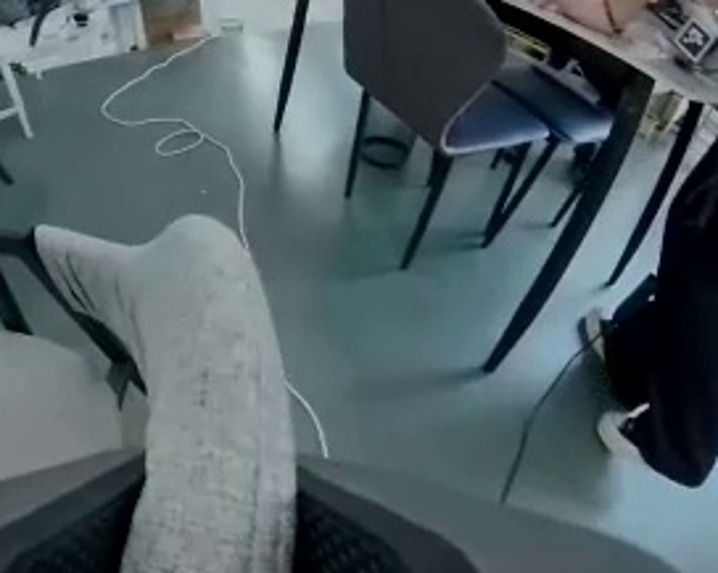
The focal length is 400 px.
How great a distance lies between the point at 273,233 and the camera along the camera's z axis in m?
1.22

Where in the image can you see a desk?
(597, 54)

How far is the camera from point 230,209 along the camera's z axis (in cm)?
125.0

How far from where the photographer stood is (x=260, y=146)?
1501mm

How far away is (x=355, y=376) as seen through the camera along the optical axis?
0.99 metres

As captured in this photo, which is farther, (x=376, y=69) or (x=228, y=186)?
(x=228, y=186)

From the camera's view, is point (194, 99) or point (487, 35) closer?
point (487, 35)

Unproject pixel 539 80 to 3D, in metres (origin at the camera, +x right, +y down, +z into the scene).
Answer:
(0.592, -0.613, 1.195)

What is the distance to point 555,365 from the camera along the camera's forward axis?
1.13m

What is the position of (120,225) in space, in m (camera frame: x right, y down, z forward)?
(-0.753, -0.195, 1.115)

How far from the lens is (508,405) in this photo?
3.367 ft

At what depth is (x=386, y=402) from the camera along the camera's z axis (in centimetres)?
96.2

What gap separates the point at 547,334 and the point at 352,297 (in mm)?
574

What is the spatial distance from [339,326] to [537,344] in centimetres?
56.0

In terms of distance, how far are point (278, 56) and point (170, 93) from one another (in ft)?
2.44

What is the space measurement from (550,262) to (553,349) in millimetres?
434

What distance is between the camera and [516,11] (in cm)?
64.8

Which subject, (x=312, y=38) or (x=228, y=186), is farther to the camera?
(x=312, y=38)
